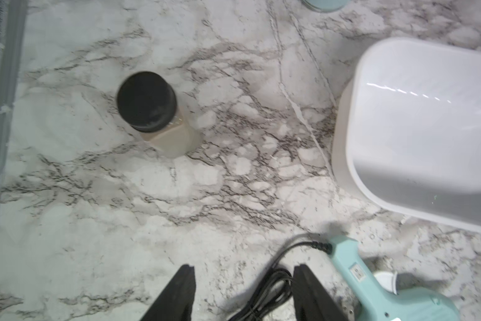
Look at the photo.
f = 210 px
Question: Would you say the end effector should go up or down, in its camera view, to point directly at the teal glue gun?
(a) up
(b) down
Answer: b

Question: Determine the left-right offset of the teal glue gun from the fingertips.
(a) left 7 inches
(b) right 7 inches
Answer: b

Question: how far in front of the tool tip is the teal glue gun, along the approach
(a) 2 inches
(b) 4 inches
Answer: a

